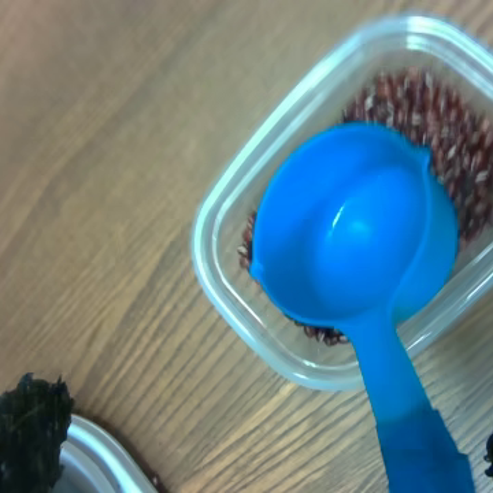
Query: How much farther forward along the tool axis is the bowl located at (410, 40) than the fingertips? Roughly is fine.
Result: 13 cm
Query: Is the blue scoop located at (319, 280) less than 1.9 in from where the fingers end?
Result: nope
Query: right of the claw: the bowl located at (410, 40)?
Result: yep
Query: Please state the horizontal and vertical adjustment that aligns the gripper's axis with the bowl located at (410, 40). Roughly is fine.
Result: 5 cm right / 7 cm up
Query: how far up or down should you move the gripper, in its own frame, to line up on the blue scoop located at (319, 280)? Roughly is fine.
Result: 3 cm down
